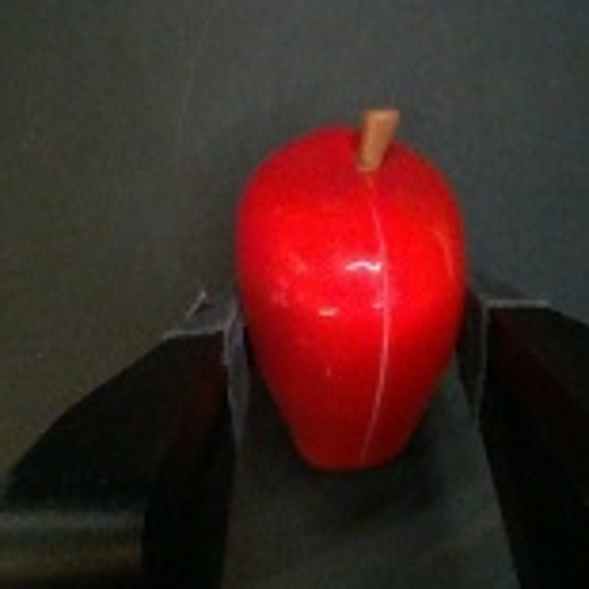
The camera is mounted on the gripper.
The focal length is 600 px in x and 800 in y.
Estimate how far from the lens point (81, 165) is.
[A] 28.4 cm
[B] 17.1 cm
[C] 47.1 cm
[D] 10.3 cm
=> B
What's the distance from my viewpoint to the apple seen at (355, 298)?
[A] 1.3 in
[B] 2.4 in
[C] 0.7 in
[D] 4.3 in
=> D
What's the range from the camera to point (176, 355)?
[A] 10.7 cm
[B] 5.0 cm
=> A
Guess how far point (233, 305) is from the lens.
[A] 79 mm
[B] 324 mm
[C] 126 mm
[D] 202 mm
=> C
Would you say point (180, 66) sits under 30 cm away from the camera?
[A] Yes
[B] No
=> A
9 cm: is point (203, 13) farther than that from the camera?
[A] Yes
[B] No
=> A
